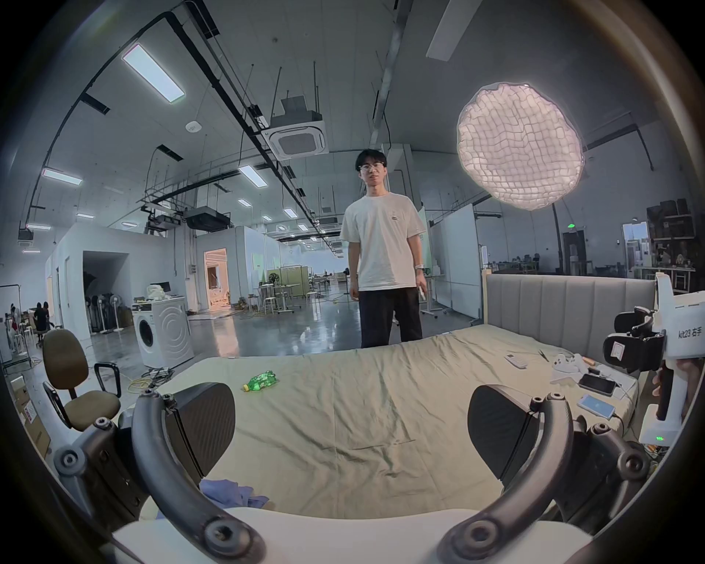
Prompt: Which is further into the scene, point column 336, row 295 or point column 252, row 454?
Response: Point column 336, row 295.

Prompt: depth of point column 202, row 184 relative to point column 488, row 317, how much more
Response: 9.7 feet.

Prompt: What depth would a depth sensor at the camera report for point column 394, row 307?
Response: 4.4 feet.

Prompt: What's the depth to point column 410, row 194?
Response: 20.7 feet.

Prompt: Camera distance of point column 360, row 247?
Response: 4.5 feet.

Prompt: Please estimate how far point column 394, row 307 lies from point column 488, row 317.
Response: 2.3 feet.

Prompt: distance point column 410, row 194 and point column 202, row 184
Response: 20.5 feet.

